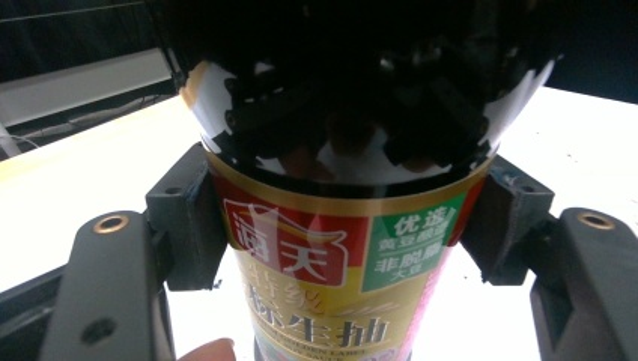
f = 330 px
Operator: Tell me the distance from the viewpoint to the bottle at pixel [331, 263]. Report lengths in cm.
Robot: Approximately 7.2 centimetres
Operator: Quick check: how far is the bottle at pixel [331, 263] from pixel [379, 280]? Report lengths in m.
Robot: Approximately 0.013 metres
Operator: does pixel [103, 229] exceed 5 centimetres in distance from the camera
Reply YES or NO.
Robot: YES
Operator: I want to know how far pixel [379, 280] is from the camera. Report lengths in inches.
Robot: Approximately 3.0 inches
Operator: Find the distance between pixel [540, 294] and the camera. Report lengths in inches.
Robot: Approximately 3.0 inches
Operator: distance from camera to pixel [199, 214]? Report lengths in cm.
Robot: Approximately 7.9 centimetres
